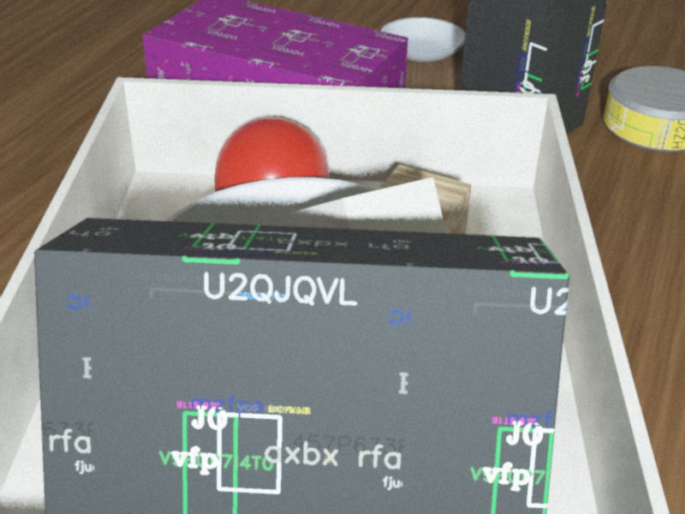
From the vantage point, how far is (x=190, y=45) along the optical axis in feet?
2.370

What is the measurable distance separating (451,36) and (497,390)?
57.5cm

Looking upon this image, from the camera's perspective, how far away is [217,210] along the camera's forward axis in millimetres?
548

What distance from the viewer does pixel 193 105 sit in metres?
0.654

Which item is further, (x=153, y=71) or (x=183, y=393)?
(x=153, y=71)

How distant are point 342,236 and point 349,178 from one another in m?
0.300

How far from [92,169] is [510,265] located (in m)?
0.326

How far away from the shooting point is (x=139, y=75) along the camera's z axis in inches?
32.16

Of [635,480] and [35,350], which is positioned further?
[35,350]

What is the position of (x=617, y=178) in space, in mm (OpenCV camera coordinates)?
(203, -58, 698)

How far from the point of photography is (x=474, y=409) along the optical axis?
0.353 m

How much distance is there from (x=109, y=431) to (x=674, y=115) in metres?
0.514

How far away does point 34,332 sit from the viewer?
1.624 ft

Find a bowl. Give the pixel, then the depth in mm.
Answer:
(427, 38), 876 mm

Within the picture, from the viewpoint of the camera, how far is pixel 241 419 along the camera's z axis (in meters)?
0.357

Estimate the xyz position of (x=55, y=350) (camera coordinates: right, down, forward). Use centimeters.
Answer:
(-10.8, 3.5, 35.4)

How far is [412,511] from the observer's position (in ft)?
1.192
